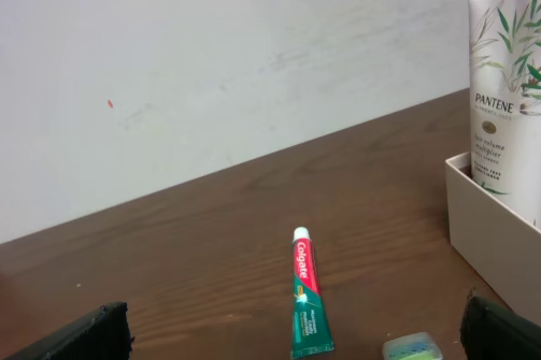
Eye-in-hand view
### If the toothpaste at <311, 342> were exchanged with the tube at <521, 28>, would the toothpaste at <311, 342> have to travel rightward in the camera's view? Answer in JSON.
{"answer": "yes"}

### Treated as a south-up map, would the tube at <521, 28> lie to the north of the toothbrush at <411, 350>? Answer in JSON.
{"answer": "no"}

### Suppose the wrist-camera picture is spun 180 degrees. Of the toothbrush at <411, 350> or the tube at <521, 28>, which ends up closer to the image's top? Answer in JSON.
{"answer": "the toothbrush"}

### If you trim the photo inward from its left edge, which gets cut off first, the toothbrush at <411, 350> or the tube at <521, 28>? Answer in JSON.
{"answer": "the toothbrush"}

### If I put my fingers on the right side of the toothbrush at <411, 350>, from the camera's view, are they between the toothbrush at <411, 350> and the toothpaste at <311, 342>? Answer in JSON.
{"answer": "no"}

